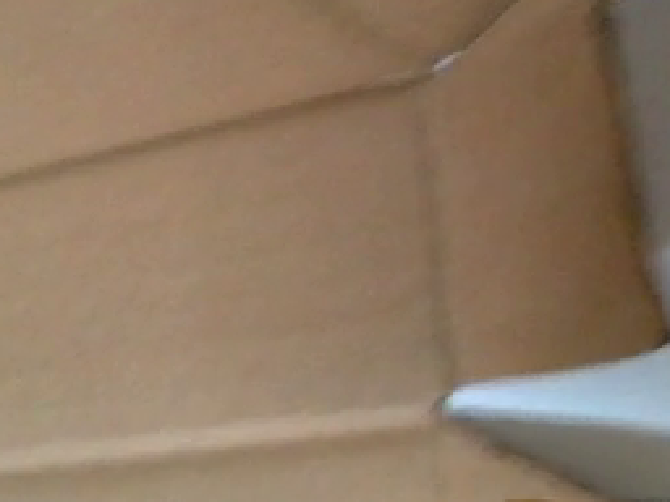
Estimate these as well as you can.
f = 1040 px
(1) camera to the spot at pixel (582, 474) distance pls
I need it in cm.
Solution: Maybe 13.9 cm.
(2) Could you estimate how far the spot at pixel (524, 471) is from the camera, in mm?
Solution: The spot at pixel (524, 471) sits about 143 mm away.
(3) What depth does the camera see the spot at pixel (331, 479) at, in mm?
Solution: I'd estimate 157 mm.
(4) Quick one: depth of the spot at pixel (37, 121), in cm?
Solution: Estimated at 16.4 cm.
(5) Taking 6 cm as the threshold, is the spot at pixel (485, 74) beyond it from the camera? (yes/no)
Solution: yes
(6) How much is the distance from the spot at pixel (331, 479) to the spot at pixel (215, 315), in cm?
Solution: About 3.2 cm apart.
